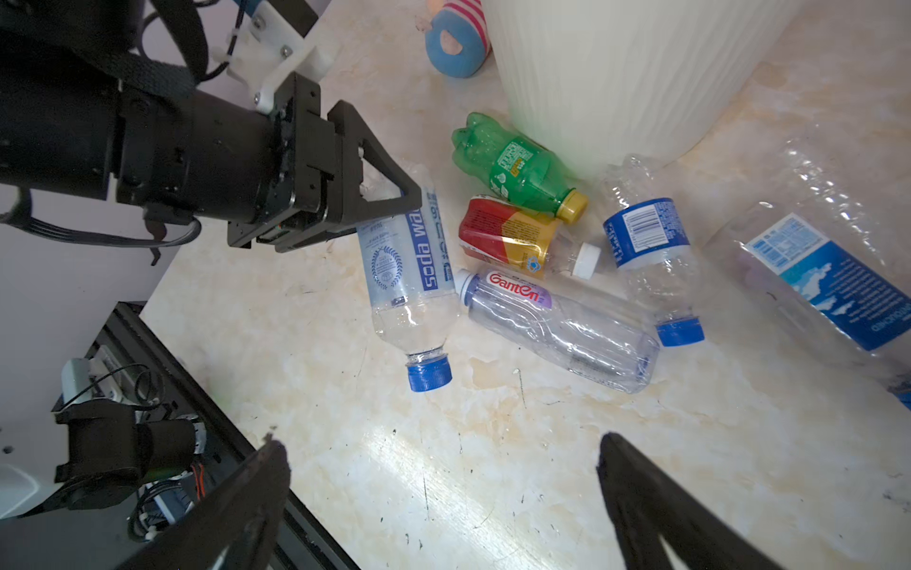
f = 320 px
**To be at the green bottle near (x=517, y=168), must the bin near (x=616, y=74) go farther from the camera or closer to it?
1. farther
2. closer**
1.

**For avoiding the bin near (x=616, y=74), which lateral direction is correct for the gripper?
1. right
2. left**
2.

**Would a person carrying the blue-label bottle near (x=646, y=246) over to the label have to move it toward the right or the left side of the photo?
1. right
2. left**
2.

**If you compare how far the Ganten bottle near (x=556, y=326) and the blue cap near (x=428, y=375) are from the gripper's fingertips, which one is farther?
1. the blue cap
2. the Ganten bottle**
2.

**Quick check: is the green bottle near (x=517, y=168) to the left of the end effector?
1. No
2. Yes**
1.

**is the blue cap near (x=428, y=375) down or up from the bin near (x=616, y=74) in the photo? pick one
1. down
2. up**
1.

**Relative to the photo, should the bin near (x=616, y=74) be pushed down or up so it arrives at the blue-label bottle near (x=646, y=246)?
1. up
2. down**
2.

